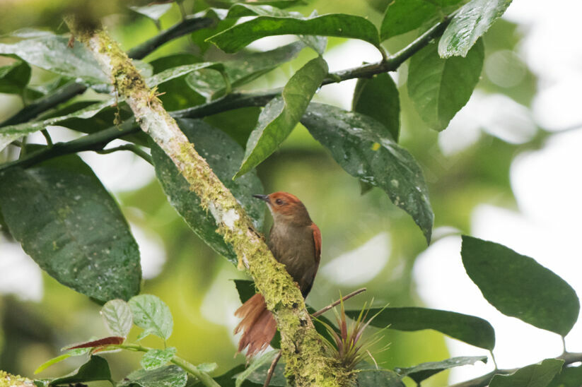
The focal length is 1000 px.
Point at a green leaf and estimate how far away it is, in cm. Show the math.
Location: (295, 27)
Opposite edges: (207, 39), (373, 25)
Apparent span = sqrt((373 - 207)**2 + (39 - 25)**2) = 167 px
Physical span ~ 12.1 cm
Distance from the camera = focal length * physical span / apparent span = 1000 * 12.1 / 167 = 72.5 cm
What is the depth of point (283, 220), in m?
1.013
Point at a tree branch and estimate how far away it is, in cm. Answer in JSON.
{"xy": [565, 356], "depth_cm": 77.5}
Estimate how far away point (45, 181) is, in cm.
83.3
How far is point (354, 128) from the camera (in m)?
0.814
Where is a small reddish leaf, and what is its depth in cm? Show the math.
Location: (97, 343)
Opposite edges: (63, 349), (125, 338)
Apparent span = sqrt((125 - 63)**2 + (349 - 338)**2) = 63 px
Physical span ~ 4.3 cm
Distance from the camera = focal length * physical span / apparent span = 1000 * 4.3 / 63 = 68.3 cm
